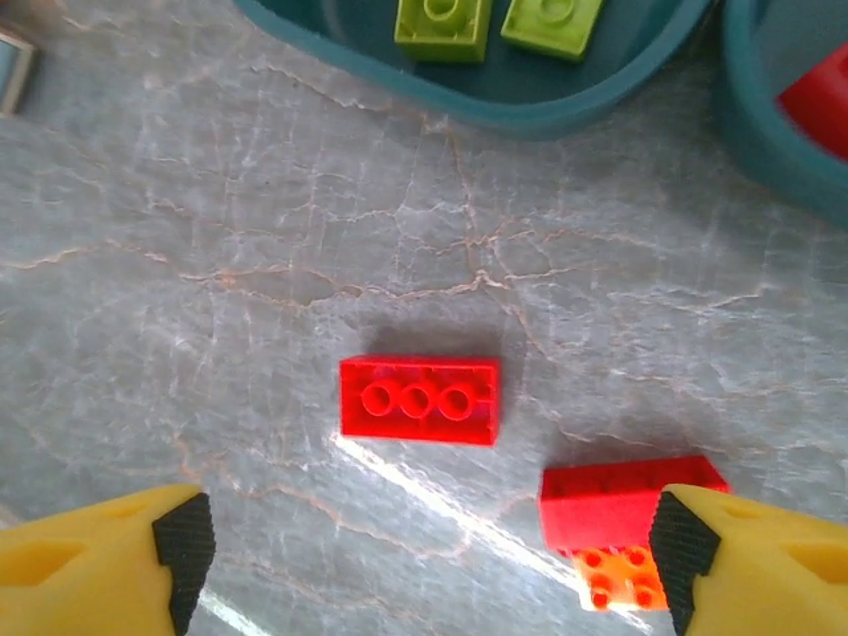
**Would a 10 mm slot accommodate the red lego at [395, 398] widthwise? Answer in JSON.**
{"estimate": false}

